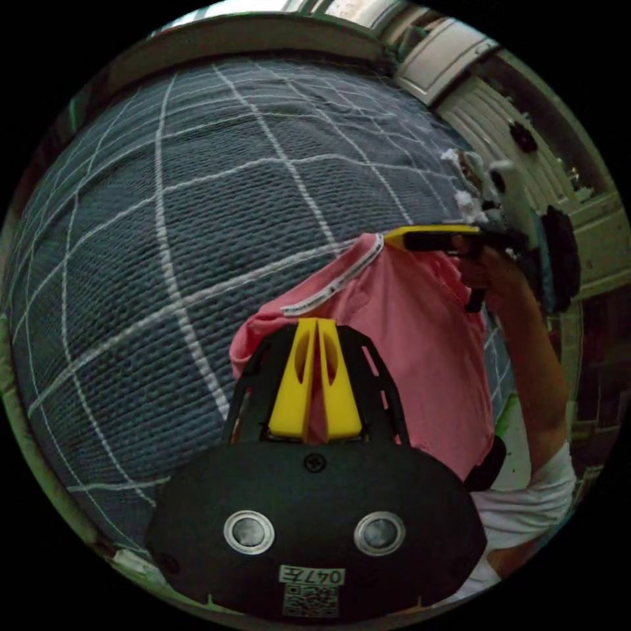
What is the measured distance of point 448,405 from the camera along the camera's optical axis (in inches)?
8.95

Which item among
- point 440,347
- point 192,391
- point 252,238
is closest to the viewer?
point 192,391

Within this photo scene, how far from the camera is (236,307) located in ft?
0.500

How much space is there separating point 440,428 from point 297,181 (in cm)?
40.4

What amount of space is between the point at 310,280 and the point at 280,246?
4.7 cm

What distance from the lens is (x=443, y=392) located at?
8.82 inches

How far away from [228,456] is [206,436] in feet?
0.389

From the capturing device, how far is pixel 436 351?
224 millimetres

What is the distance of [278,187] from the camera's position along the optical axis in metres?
0.181

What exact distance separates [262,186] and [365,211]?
0.137m

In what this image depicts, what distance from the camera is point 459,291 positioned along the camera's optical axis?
24.8 cm

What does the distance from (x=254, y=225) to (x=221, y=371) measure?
0.144 metres

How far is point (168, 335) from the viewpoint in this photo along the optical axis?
126 mm

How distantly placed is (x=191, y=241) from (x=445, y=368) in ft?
1.150

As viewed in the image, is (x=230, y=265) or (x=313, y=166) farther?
(x=313, y=166)

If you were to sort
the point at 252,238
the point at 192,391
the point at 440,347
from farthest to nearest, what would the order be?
1. the point at 440,347
2. the point at 252,238
3. the point at 192,391

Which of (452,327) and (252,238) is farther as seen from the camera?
(452,327)

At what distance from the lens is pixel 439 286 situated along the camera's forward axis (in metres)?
0.246

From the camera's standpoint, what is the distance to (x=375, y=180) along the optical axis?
250 mm

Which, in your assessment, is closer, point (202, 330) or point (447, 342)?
point (202, 330)

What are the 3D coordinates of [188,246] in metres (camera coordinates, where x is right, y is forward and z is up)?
(-0.123, 0.140, 0.068)

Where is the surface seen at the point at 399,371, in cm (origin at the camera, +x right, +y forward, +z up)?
(9.2, 19.7, -6.0)

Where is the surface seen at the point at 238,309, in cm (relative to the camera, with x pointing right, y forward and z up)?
(-7.1, 15.3, 0.9)
